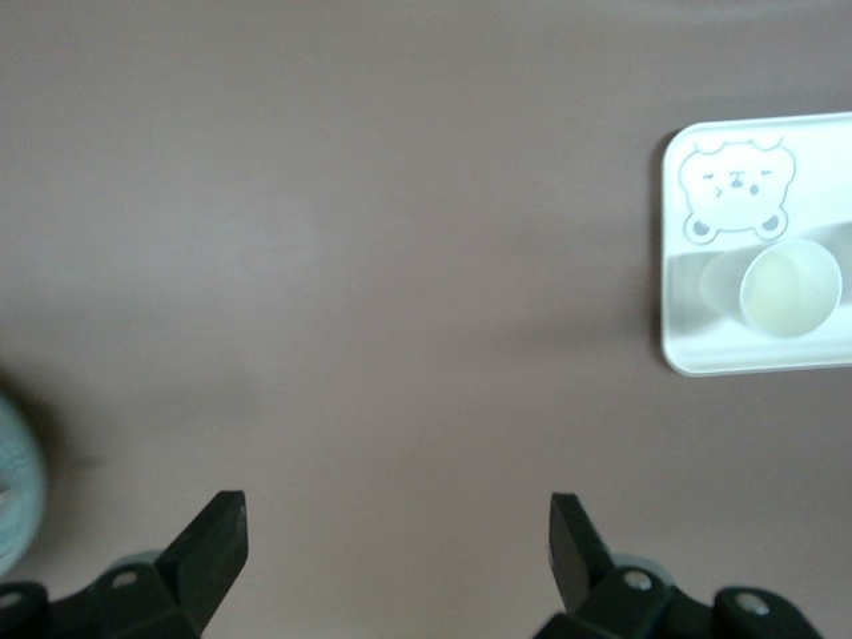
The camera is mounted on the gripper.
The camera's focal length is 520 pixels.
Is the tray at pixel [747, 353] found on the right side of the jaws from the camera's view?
Yes.
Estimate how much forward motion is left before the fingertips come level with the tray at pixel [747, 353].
Around 12.2 inches.
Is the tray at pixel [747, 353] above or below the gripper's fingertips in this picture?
Above.
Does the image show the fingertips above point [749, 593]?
Yes.
